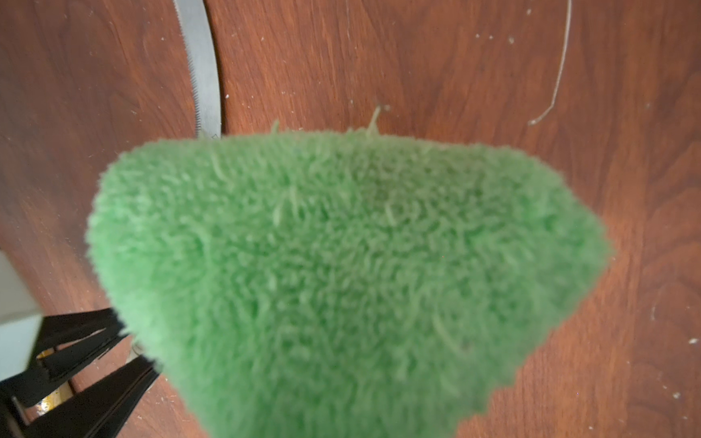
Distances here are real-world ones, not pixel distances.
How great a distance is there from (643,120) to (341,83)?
115mm

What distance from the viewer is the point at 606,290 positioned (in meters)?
0.123

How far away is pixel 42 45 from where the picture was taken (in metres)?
0.146

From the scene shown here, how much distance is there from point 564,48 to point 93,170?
0.251 meters

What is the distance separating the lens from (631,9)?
0.309 ft

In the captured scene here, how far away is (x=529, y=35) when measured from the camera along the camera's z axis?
10.1 cm

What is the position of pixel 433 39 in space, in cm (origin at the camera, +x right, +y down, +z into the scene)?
(3.3, -6.6, 10.7)

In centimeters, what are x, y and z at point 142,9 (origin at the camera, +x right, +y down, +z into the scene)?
(-10.2, -9.5, 12.7)

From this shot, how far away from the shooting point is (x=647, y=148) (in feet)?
0.345

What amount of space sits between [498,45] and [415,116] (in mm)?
37

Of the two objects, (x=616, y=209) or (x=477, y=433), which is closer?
(x=616, y=209)

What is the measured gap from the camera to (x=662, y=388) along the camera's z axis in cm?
13.1

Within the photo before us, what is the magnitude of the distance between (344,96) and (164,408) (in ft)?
0.910

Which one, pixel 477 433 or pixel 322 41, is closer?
pixel 322 41

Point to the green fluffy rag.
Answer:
(343, 272)

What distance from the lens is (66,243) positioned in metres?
0.191

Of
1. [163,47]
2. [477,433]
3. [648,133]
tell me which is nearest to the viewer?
[648,133]

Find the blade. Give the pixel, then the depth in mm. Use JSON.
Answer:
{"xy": [199, 63], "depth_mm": 129}

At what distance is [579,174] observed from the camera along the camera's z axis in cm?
11.2
